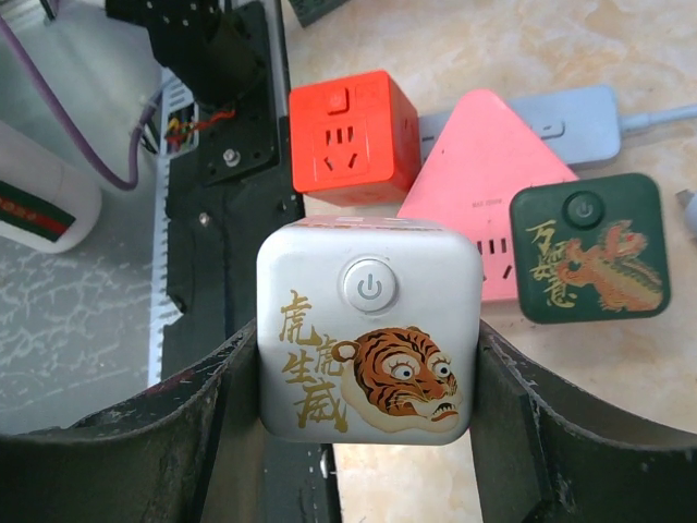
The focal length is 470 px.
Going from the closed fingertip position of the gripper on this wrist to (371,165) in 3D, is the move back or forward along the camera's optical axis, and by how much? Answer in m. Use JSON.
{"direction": "forward", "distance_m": 0.096}

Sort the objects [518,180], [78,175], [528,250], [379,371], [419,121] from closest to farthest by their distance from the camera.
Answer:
[379,371]
[528,250]
[518,180]
[419,121]
[78,175]

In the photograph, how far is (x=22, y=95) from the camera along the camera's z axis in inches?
22.52

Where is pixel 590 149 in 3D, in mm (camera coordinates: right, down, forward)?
(137, -63, 255)

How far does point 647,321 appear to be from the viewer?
0.773ft

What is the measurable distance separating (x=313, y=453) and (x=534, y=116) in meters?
0.237

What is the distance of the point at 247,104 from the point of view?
1.329 feet

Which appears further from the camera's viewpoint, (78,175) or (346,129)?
(78,175)

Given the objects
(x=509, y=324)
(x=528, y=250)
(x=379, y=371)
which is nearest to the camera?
(x=379, y=371)

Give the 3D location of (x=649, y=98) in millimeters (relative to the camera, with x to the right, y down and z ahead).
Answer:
(189, -102, 280)

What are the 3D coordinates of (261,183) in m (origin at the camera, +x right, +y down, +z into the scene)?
(-0.067, -0.061, 0.377)

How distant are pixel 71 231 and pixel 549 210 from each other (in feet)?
1.255

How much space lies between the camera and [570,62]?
0.312 m

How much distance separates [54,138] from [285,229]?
499 mm

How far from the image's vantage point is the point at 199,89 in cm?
39.1

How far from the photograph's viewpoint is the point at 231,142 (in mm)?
395

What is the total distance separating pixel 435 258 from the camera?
11.3cm

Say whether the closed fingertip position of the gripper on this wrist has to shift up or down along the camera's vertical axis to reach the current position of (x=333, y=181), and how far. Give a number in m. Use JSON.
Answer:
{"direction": "up", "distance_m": 0.064}

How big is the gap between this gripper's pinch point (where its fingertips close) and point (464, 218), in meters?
0.125

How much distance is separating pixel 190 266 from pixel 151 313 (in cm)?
4.5

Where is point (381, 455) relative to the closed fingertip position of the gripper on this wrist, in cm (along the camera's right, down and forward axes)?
(1.1, 8.9, 11.7)

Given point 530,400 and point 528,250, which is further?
point 528,250

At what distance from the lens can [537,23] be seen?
334 mm

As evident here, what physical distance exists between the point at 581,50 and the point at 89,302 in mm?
417

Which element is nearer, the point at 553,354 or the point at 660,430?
the point at 660,430

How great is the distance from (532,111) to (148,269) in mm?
304

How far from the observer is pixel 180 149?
426mm
